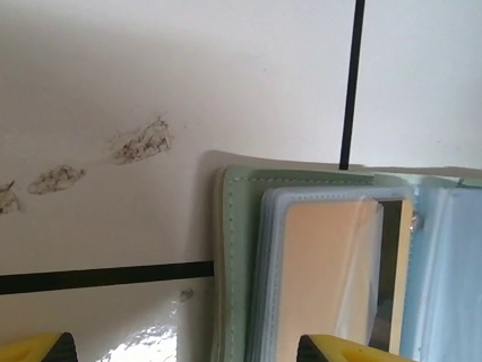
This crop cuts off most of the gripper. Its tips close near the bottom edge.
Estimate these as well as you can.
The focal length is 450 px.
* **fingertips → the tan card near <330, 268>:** 5 cm.
